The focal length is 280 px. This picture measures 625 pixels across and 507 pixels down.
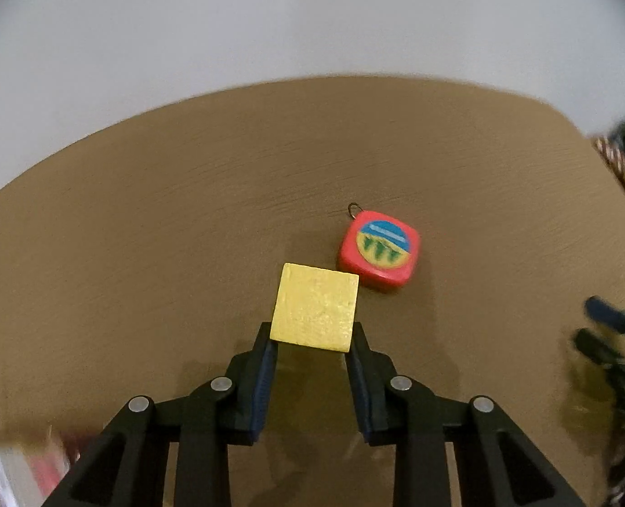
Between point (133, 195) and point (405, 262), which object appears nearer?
point (405, 262)

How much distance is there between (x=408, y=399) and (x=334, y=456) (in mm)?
93

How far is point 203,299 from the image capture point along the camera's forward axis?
17.0cm

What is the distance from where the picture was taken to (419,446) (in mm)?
48

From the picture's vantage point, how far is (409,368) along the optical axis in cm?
14.9

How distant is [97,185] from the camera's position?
0.21 metres

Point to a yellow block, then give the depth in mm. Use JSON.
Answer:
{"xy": [314, 307], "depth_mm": 103}

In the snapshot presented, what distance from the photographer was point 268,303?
0.17m

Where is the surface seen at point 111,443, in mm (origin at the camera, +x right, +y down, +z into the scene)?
(-52, 48, 44)

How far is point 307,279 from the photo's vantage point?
110 mm

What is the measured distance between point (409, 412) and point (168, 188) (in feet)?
0.76

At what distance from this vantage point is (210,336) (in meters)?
0.16

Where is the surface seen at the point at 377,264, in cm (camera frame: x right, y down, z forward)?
(3.4, 0.6, 14.3)

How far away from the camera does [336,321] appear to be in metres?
0.10

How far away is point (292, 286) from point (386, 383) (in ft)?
0.17

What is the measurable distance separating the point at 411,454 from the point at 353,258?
10.8 cm

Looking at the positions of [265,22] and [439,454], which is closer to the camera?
[439,454]

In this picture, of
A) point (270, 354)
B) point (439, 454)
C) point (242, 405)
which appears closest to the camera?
point (439, 454)

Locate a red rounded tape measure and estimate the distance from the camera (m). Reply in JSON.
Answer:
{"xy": [379, 251], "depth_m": 0.146}
